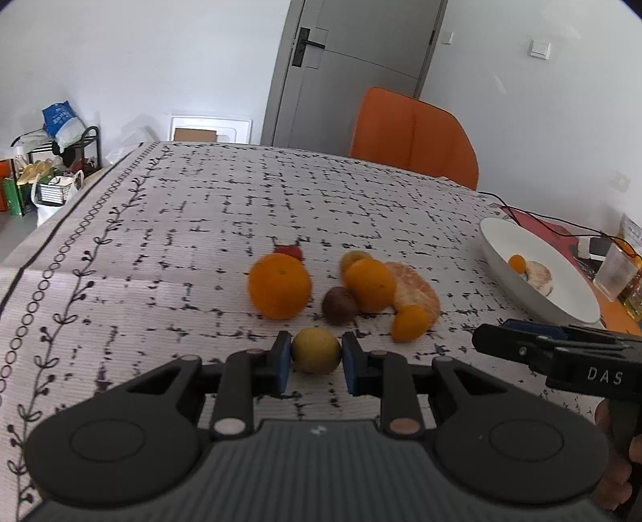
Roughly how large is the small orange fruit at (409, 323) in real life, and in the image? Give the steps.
Actual size ≈ 2.5 cm
Edge pixels: (407, 305), (412, 341)
Size in the image = √((412 - 407)² + (341 - 305)²) = 36 px
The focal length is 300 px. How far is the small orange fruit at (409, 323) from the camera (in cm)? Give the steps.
Distance from the camera = focal length · actual size / size in the image = 300 · 2.5 / 36 = 20.8 cm
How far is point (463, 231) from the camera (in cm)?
38.6
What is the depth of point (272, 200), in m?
0.32
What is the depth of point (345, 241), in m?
0.28
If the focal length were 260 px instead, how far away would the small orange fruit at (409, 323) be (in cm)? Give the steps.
Distance from the camera = focal length · actual size / size in the image = 260 · 2.5 / 36 = 18.1 cm
